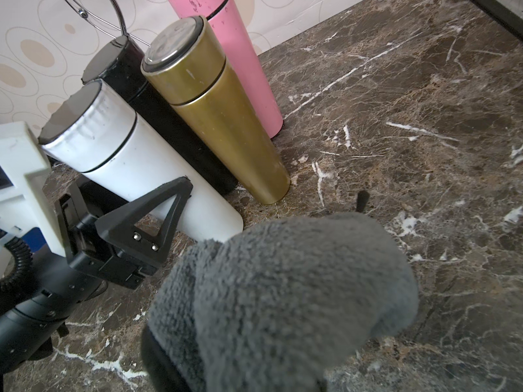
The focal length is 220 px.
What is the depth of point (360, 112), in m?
0.335
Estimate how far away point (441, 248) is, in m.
0.227
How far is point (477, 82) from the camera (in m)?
0.283
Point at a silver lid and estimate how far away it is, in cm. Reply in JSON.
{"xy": [175, 40], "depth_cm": 16.3}
